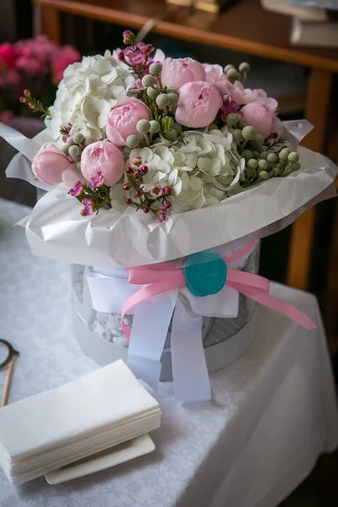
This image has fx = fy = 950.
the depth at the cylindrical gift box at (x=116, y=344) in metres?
Around 1.074 m.
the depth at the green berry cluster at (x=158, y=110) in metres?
Around 0.990 m.
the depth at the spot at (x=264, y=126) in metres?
Around 1.025 m.
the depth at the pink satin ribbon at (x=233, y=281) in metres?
Around 1.034 m.
